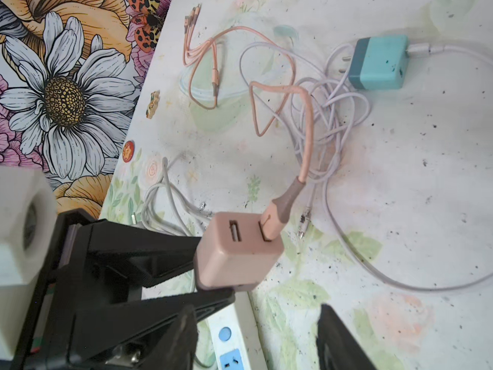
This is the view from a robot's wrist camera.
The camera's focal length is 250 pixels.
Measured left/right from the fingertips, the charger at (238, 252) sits 8 millimeters left.
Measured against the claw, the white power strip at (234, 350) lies left.
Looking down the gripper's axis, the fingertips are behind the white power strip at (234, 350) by 106 millimeters.
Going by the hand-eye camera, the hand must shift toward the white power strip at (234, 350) down.
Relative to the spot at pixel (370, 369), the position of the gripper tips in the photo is higher.
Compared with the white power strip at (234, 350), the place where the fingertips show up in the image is higher.
